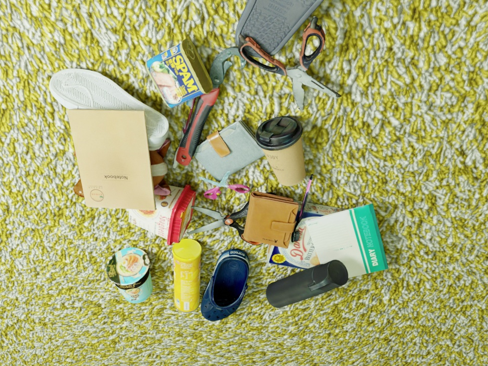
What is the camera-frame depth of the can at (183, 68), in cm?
84.9
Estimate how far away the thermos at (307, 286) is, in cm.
111.7
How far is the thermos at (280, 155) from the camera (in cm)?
93.1
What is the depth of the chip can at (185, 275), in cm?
119.3
